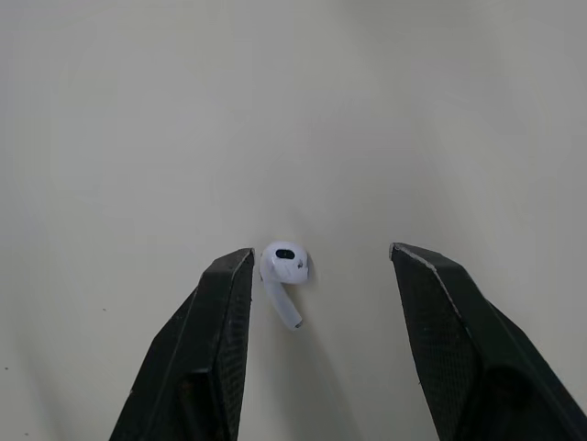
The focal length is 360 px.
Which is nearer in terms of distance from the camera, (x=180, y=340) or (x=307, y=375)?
(x=180, y=340)

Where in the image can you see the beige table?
(276, 110)

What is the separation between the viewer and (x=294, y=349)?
0.12 meters

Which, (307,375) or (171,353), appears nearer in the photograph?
(171,353)

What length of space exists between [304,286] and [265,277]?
1.4 centimetres

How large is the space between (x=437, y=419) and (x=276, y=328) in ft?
0.19

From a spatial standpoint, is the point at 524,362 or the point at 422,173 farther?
the point at 422,173

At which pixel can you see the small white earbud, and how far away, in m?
(282,267), 0.118 m

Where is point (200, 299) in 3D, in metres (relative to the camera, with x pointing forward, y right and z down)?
(0.071, -0.019, 0.015)

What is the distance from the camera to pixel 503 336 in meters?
0.06

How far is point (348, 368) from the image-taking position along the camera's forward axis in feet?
0.39

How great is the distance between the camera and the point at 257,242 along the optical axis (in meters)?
0.12

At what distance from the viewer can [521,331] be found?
64mm

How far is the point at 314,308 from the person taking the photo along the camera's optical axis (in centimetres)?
12.1

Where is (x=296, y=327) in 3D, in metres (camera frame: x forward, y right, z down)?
(0.120, 0.001, 0.035)

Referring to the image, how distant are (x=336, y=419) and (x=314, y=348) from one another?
0.94 inches

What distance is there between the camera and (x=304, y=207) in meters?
0.12

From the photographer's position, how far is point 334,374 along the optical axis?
119 millimetres

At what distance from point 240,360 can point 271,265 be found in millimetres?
46
